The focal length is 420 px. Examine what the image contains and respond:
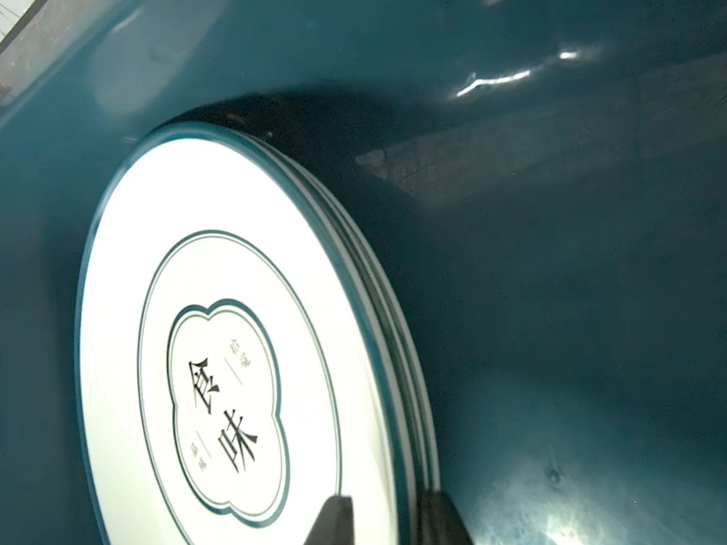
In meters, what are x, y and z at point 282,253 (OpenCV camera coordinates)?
(-0.025, -0.006, 0.132)

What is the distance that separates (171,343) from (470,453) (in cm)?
13.3

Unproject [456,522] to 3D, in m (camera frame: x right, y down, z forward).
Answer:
(0.018, 0.045, 0.080)

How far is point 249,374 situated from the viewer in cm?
15.6

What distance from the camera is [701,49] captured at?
0.289ft

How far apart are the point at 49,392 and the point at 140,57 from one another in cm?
18.2

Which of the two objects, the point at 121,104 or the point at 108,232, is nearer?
the point at 121,104

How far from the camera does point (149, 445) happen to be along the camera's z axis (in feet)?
0.669

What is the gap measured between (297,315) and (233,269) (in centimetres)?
3.6

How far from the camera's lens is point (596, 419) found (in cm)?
10.6

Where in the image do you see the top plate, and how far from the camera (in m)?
[215,381], 0.170 m

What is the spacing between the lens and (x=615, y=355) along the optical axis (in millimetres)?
103

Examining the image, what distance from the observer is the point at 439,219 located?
0.130 m

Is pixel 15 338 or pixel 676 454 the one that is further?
pixel 15 338

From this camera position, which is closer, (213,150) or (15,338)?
(213,150)

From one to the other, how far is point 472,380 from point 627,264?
53mm

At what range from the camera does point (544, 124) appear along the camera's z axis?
10.9cm

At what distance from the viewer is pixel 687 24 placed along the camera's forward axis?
0.291ft
